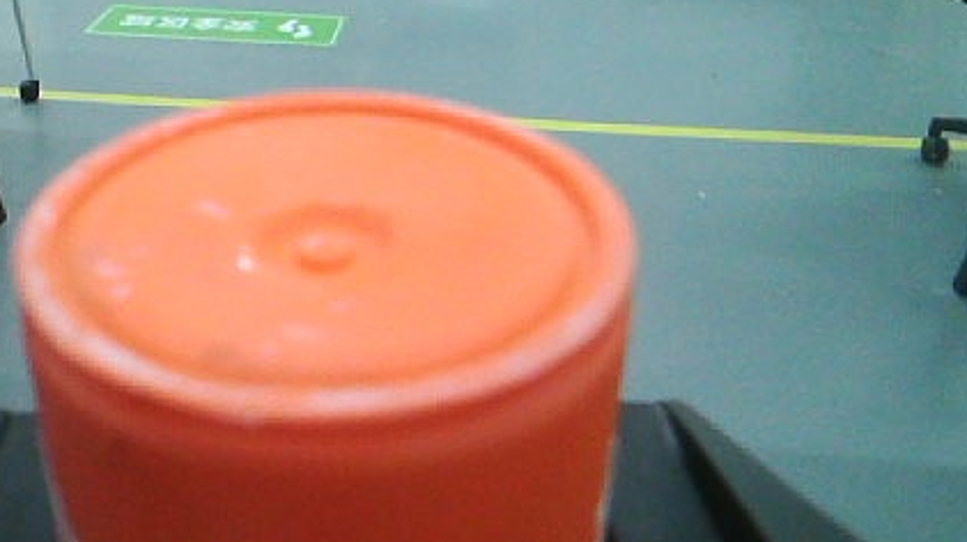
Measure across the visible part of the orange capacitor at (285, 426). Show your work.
Real span ≈ 4.0 cm
Opposite edges: (40, 426), (619, 426)
Span in pixels = 619 - 40 = 579 px
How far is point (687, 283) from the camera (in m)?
2.041
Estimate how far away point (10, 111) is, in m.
2.793
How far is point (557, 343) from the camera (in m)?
0.072
